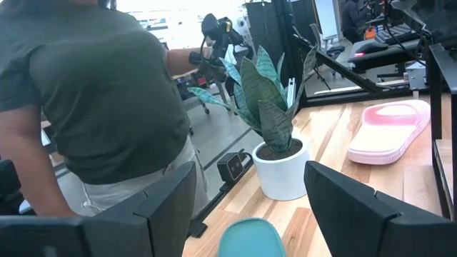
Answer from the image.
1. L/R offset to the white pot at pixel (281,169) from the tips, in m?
0.070m right
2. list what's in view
Potted plant, pink clog-style shoe, wooden tabletop, person, gripper fingers, office chair
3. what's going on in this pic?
A gripper is over a wooden tabletop with a potted plant and a pink shoe on it, while a person stands beside the table in an office or lab space.
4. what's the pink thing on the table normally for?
It looks like a clog-style shoe, which is worn on the foot.
